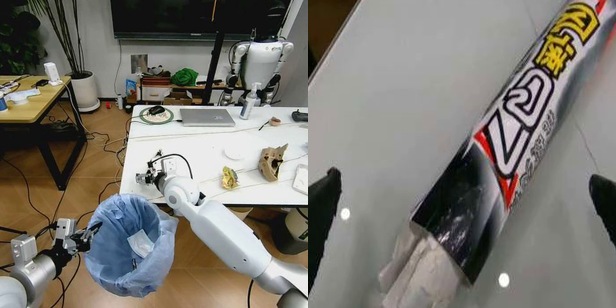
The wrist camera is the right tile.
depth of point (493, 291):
116 mm
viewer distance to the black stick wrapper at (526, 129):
120 mm
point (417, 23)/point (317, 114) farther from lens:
Point (417, 23)
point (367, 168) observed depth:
143 mm
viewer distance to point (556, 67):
133 mm
